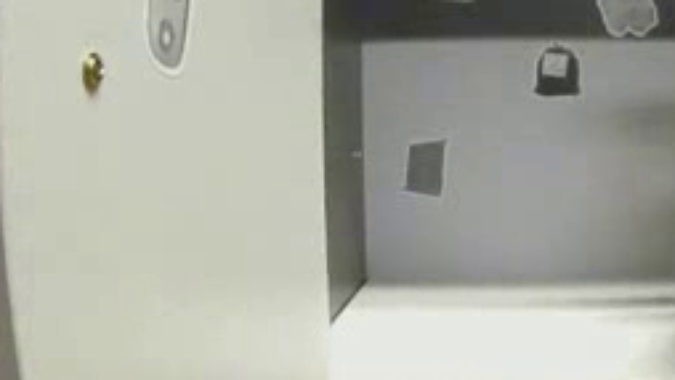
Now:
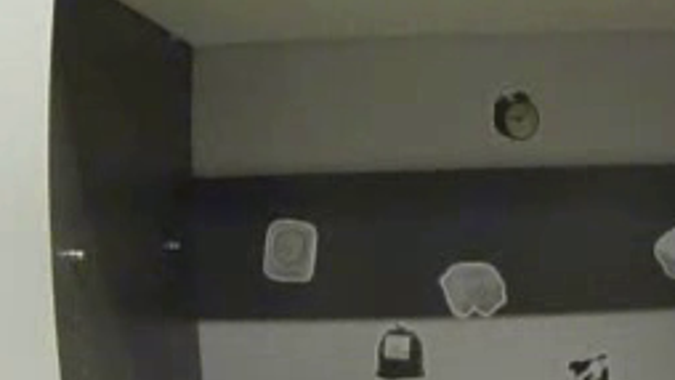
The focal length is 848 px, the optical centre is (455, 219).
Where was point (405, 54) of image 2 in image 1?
out of view
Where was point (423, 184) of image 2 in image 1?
out of view
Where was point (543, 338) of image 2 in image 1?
out of view
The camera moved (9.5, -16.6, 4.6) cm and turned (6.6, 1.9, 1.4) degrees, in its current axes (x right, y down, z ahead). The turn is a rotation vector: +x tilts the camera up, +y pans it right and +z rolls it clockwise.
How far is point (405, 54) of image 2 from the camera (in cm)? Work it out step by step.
In image 1: out of view, so can't triangulate
Depth ≈ 60.7 cm
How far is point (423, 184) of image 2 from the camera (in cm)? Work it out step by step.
In image 1: out of view, so can't triangulate
Depth ≈ 61.0 cm
